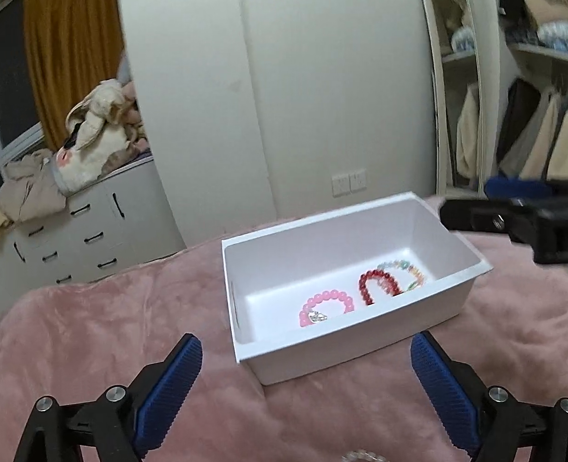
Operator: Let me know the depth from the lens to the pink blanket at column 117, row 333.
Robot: 37.4 cm
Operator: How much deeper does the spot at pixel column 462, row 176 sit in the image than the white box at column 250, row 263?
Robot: 137.6 cm
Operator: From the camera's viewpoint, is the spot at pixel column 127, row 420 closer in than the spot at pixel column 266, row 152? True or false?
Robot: True
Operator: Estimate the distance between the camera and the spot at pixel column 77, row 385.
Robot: 28.3 cm
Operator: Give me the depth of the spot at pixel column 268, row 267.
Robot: 39.6 cm
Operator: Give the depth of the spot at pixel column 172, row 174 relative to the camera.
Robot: 93.2 cm
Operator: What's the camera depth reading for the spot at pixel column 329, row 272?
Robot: 42.5 cm
